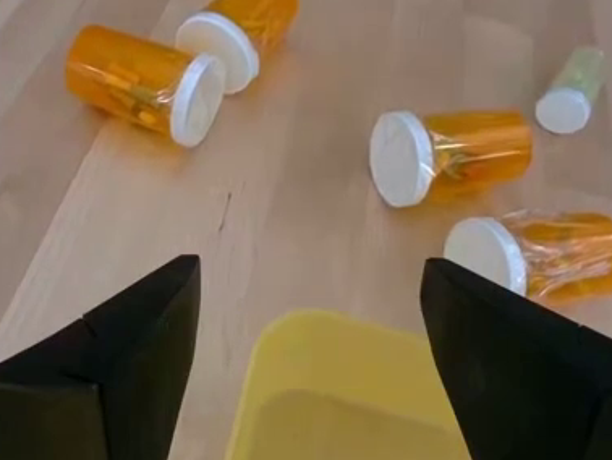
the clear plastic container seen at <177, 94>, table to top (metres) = 0.040
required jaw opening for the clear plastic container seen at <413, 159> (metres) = 0.040
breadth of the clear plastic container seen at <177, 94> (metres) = 0.039
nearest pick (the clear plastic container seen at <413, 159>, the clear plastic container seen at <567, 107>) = clear plastic container seen at <413, 159>
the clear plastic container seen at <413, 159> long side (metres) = 0.078
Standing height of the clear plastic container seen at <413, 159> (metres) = 0.045
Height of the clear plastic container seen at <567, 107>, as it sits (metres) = 0.024
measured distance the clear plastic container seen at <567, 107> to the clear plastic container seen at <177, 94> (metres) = 0.219
